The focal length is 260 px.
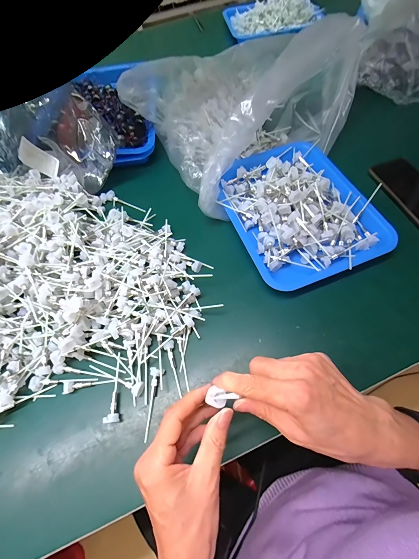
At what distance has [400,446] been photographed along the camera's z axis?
0.699 ft

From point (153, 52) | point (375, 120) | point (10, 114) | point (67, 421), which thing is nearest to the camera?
point (67, 421)

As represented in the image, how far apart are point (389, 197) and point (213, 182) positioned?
0.33 meters

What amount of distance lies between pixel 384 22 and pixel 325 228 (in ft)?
1.82

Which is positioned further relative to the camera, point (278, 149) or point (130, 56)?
point (130, 56)

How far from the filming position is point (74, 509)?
0.30 meters

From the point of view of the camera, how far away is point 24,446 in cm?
33.6

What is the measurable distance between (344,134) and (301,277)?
0.63 m

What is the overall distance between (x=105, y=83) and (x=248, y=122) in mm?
484

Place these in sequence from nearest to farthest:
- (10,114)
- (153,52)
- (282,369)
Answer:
(282,369) < (10,114) < (153,52)

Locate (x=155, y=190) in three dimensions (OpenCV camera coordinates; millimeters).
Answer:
(-123, -205, 605)

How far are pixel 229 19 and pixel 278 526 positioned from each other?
1258 mm

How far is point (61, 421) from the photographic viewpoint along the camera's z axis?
0.35 meters

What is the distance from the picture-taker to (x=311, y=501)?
334 mm

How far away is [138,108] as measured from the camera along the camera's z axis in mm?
566

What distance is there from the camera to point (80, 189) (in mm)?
531

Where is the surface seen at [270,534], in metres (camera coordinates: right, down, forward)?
(0.075, 0.310, 0.321)

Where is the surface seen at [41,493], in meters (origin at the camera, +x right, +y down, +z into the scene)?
(-0.196, 0.249, 0.308)

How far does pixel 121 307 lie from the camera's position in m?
0.39

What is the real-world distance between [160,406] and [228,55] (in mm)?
688

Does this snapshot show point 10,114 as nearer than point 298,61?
No

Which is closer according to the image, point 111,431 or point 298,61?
point 111,431

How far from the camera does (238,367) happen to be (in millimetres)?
357
